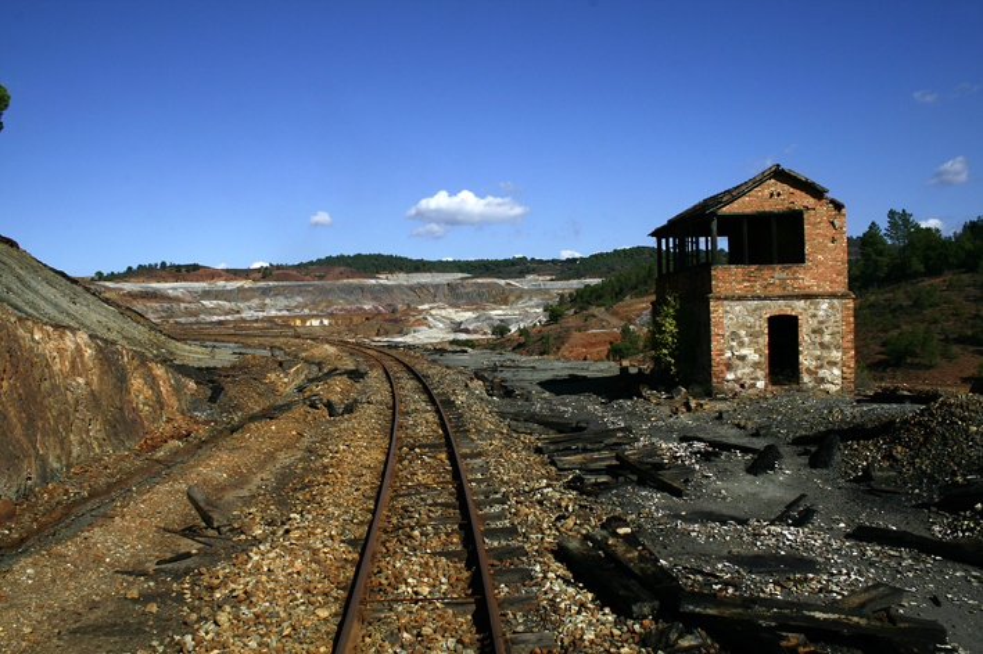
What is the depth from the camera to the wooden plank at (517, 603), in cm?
504.3
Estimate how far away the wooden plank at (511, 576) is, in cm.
552.3
